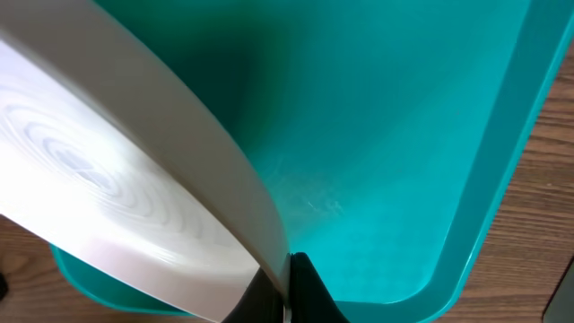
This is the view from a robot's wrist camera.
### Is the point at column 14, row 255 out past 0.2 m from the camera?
Yes

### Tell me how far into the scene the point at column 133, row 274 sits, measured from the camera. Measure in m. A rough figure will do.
0.16

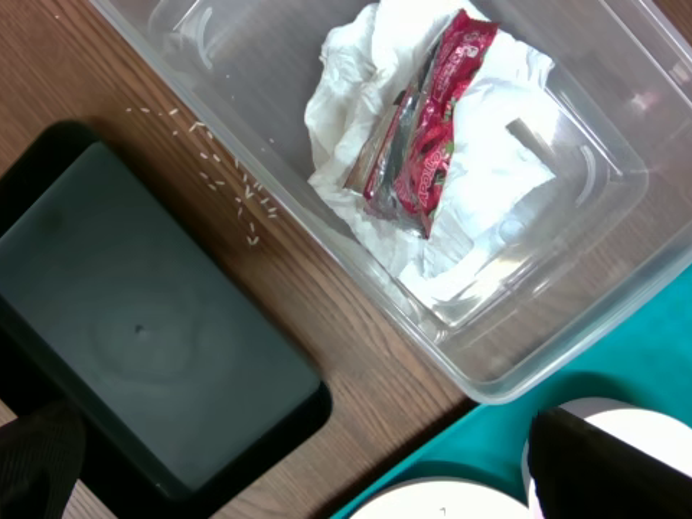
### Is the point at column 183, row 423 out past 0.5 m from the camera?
No

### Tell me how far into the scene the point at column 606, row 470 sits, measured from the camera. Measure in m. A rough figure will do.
0.08

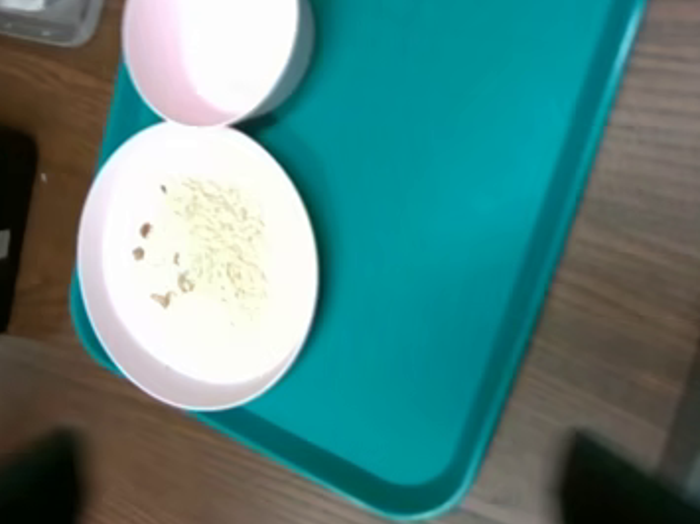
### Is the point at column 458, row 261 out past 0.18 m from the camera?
Yes

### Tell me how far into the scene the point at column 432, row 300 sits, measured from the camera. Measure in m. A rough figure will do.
0.37

